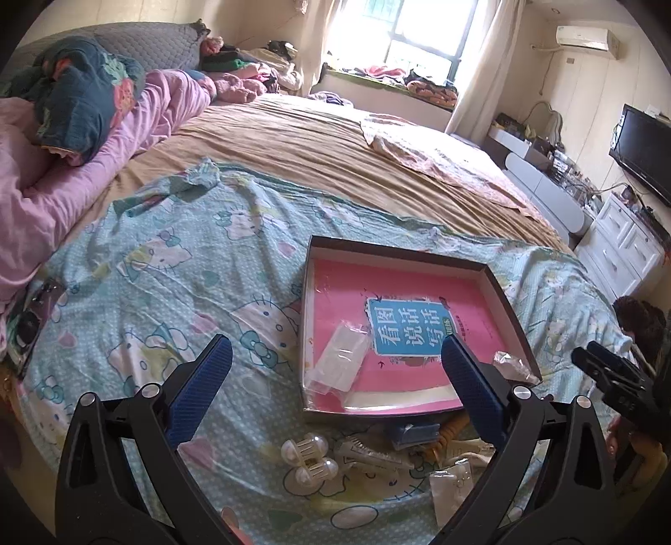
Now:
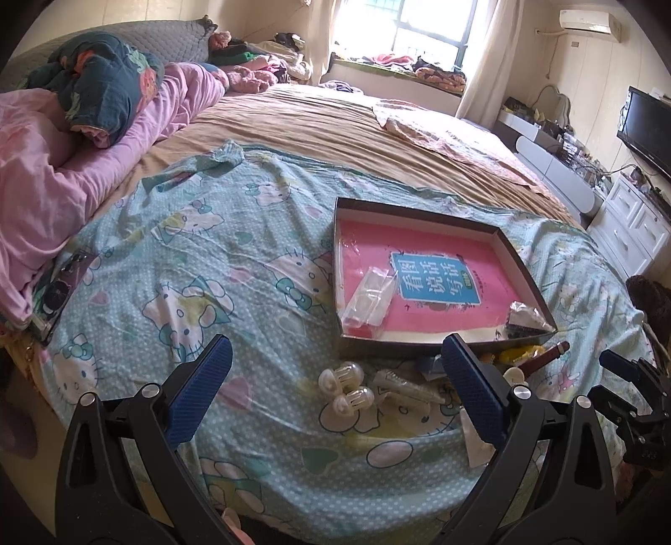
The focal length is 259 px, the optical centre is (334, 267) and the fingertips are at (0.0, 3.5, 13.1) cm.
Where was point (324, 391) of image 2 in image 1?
[286, 462]
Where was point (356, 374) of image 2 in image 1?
[319, 447]
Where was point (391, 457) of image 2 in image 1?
[355, 520]
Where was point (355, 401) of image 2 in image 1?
[317, 475]
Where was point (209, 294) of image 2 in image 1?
[171, 346]
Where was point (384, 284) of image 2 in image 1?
[356, 342]
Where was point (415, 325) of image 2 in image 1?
[389, 385]
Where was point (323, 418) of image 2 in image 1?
[287, 483]
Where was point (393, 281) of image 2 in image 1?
[366, 338]
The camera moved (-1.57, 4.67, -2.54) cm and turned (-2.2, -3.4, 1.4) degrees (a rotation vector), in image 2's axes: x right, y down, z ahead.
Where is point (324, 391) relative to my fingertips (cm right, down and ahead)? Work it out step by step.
Match in image 1: (286, 462)
Lens distortion: too large to triangulate
Estimated depth ≈ 18.9 cm
Right of the camera ≈ -0.9 cm
Down from the camera ≈ 9.9 cm
From the fingertips = (right, down, depth) - fingertips = (-0.9, 9.9, 18.9) - (0.0, 3.5, 13.1) = (-0.9, 6.4, 5.8) cm
Would the fingertips close on that exact spot? no
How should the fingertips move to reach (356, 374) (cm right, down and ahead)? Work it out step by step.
Match in image 1: (319, 447)
Lens distortion: too large to triangulate
Estimated depth ≈ 19.4 cm
Right of the camera ≈ 1.7 cm
Down from the camera ≈ 8.5 cm
From the fingertips = (right, down, depth) - fingertips = (1.7, 8.5, 19.4) - (0.0, 3.5, 13.1) = (1.7, 5.0, 6.3) cm
Would the fingertips close on that exact spot? no
